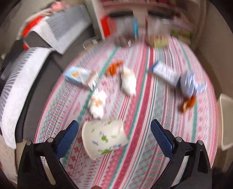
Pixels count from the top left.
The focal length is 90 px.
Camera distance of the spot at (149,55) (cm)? 29.8 centimetres.
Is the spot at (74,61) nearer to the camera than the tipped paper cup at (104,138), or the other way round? The tipped paper cup at (104,138).
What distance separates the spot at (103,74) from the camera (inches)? 11.1 inches.
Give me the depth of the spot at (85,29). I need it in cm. 75.6 centimetres.
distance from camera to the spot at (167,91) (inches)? 8.6 inches.
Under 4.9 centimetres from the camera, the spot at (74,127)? No.
